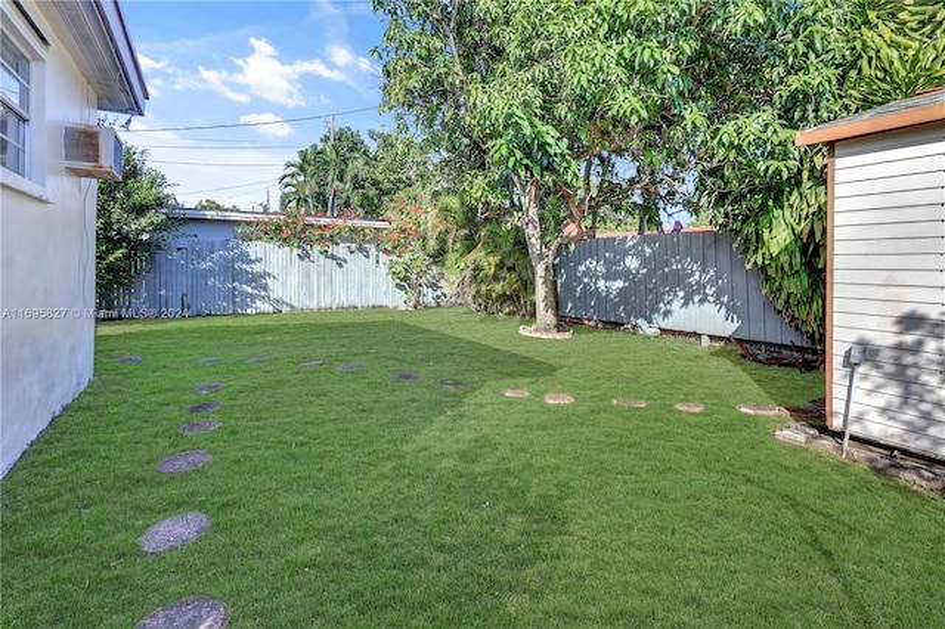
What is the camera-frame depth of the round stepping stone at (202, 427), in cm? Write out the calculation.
Edge pixels: (179, 430), (220, 423)
Real size across the view ≈ 32.1 cm
Size in the image = √((220 − 179)² + (430 − 423)²) = 42 px
Focal length ≈ 500 px
Depth = focal length × real size ÷ size in the image = 500 × 32.1 ÷ 42 = 382.1 cm
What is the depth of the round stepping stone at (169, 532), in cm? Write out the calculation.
Edge pixels: (139, 545), (209, 517)
Real size across the view ≈ 35.8 cm
Size in the image = √((209 − 139)² + (545 − 517)²) = 75 px
Depth = focal length × real size ÷ size in the image = 500 × 35.8 ÷ 75 = 238.7 cm
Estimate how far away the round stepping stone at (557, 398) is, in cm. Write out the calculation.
Edge pixels: (544, 399), (574, 399)
Real size across the view ≈ 28.9 cm
Size in the image = 574 − 544 = 30 px
Depth = focal length × real size ÷ size in the image = 500 × 28.9 ÷ 30 = 481.7 cm
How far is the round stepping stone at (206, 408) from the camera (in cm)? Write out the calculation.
Edge pixels: (188, 409), (219, 405)
Real size across the view ≈ 27.3 cm
Size in the image = √((219 − 188)² + (409 − 405)²) = 31 px
Depth = focal length × real size ÷ size in the image = 500 × 27.3 ÷ 31 = 440.3 cm
